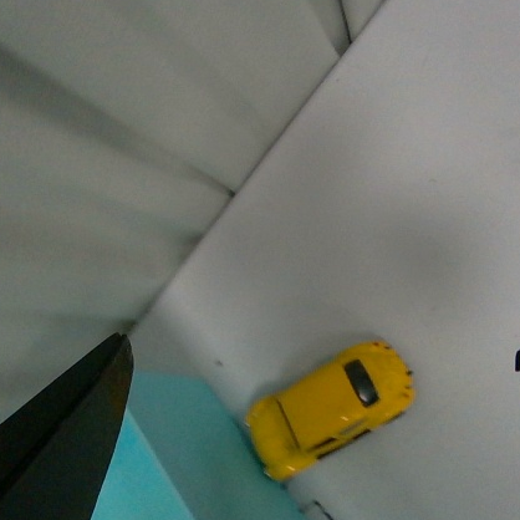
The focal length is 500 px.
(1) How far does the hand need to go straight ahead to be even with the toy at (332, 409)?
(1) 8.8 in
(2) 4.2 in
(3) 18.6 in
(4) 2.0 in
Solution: (2)
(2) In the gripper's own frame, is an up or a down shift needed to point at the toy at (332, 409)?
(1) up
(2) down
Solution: (2)
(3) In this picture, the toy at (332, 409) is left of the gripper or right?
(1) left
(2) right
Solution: (2)
